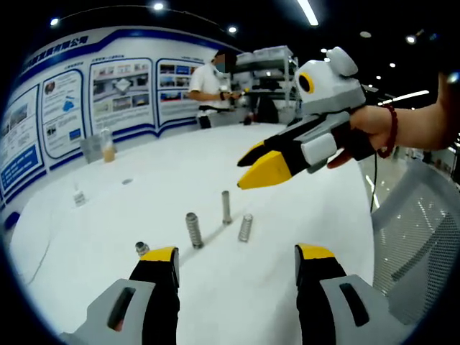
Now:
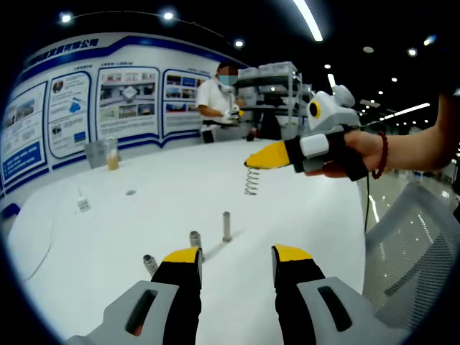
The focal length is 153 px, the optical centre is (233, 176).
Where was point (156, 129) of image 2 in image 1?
[151, 119]
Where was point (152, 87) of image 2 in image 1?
[146, 77]
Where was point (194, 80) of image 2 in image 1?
[188, 68]
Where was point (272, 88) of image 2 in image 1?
[268, 73]
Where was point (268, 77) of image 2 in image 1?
[263, 62]
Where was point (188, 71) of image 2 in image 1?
[182, 59]
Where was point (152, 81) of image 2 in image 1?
[145, 72]
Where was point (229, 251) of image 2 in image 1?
[230, 234]
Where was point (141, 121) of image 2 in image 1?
[136, 112]
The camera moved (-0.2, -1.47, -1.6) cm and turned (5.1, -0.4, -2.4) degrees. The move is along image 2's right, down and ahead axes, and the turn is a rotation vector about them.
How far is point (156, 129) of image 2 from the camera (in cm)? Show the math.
In image 1: (151, 119)
Lens distortion: too large to triangulate
Estimated depth ≈ 198.7 cm
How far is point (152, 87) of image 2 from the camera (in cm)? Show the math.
In image 1: (146, 77)
Lens distortion: too large to triangulate
Estimated depth ≈ 170.0 cm
